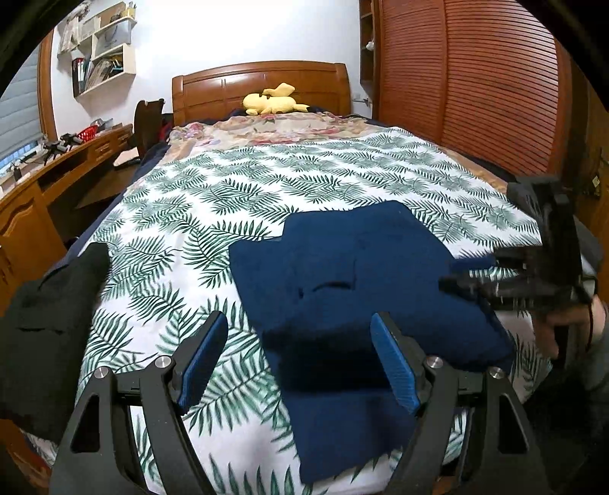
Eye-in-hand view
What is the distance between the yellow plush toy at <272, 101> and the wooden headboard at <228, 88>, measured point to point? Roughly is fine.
0.38m
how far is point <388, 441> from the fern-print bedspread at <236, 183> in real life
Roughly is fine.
0.58m
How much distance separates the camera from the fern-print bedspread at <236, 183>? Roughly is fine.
0.55m
